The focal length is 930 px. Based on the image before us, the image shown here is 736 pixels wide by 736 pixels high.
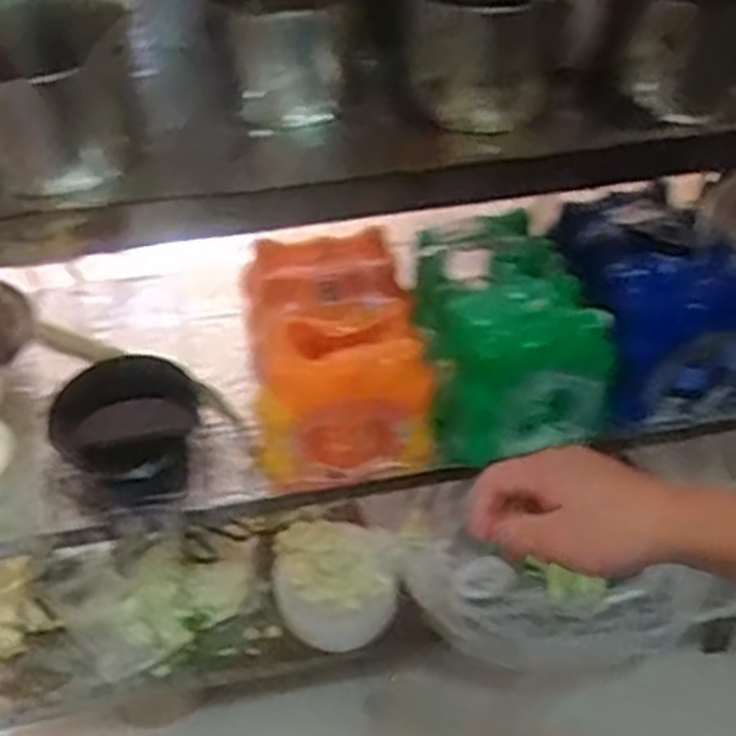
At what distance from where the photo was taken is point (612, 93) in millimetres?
787

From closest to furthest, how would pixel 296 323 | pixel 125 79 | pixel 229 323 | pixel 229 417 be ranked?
1. pixel 125 79
2. pixel 296 323
3. pixel 229 417
4. pixel 229 323

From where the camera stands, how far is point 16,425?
1.038 m

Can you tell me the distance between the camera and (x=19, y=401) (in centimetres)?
108.4

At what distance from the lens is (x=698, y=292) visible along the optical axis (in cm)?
97.8

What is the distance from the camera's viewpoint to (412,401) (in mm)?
952

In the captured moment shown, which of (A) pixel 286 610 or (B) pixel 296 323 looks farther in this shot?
(A) pixel 286 610

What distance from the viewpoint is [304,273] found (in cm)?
99.6

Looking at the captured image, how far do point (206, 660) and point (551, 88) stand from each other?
0.863m

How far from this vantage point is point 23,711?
1196 mm

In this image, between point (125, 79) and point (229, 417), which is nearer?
point (125, 79)

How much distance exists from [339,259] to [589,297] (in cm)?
26.7

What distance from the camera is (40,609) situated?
4.030 feet

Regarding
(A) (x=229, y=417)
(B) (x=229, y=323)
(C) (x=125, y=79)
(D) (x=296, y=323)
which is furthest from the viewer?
(B) (x=229, y=323)

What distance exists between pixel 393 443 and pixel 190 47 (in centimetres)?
43.0

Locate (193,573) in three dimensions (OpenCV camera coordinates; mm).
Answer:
(-228, 271, 1210)

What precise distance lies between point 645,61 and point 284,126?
0.301m

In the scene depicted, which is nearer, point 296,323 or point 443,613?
point 296,323

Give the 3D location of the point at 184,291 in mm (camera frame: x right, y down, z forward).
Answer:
(-249, -104, 1262)

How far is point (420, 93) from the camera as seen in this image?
78.0 cm

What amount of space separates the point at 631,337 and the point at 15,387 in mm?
698

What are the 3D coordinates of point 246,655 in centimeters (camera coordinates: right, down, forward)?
(-16.4, 38.9, 124.5)

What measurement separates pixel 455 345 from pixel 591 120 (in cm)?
27.1
